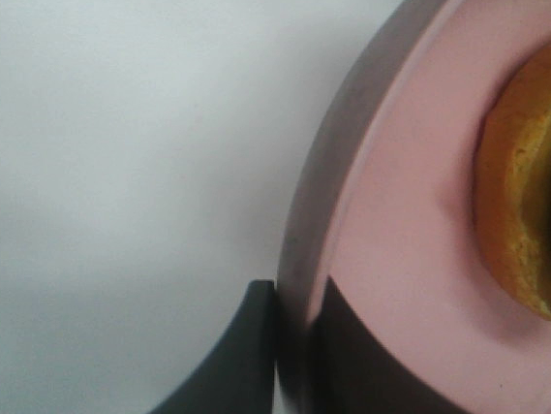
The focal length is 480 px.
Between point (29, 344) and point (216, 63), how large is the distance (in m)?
0.124

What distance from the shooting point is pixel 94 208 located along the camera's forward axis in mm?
179

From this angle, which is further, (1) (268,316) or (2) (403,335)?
(2) (403,335)

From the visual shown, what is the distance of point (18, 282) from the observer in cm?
17.2

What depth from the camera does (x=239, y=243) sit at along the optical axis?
0.701 ft

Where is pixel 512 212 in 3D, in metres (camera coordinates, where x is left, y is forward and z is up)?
(-0.066, 0.136, -0.002)

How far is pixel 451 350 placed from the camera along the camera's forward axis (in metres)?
0.150

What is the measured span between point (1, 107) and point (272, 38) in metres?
0.101

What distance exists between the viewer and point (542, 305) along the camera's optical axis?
0.143 meters

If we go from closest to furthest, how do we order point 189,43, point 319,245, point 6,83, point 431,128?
point 319,245 < point 431,128 < point 6,83 < point 189,43

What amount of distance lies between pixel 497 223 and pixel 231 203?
106 mm

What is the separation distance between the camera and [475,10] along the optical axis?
0.119 metres

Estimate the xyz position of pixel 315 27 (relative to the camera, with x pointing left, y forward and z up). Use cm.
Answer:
(-1.7, 20.4, 7.6)

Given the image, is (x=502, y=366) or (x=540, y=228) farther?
(x=502, y=366)

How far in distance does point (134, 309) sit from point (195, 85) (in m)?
0.092

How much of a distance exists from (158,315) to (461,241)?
0.407 feet

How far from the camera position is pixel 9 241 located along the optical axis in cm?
16.7

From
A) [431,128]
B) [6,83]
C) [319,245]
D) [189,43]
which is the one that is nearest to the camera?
[319,245]

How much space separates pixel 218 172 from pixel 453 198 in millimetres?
96

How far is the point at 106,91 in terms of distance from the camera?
0.555ft

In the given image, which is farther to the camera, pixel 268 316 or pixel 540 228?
pixel 540 228

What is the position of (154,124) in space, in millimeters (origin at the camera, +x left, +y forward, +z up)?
(45, 181, 31)

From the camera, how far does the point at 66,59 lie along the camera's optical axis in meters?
0.160
